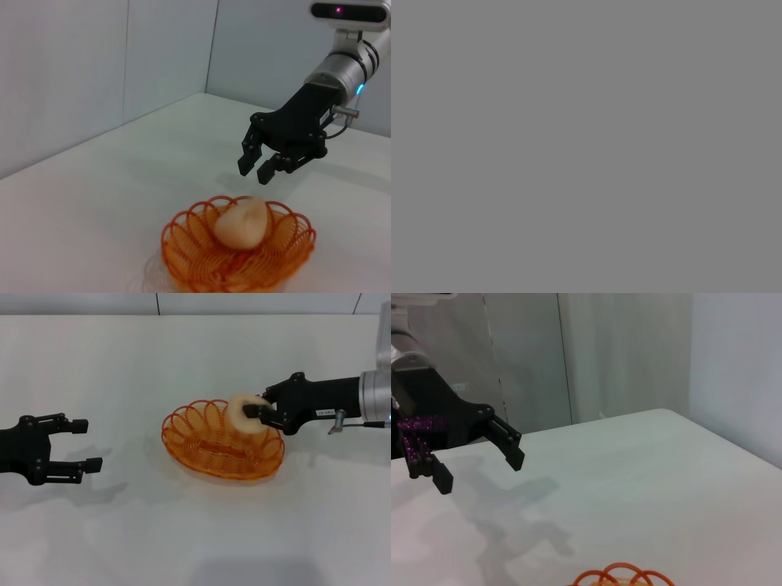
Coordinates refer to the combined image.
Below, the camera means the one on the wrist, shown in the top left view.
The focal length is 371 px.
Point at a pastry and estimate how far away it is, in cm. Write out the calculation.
Location: (242, 222)
Edge pixels: (230, 207), (260, 242)
Span in the image = √((260 - 230)² + (242 - 207)²) = 46 px
Physical span ≈ 4.7 cm
Depth = focal length · physical span / span in the image = 371 · 4.7 / 46 = 37.9 cm
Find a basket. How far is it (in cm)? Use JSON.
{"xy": [178, 245], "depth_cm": 36.9}
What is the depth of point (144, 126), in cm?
67.1
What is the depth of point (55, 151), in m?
0.527
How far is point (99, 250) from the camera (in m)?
0.360
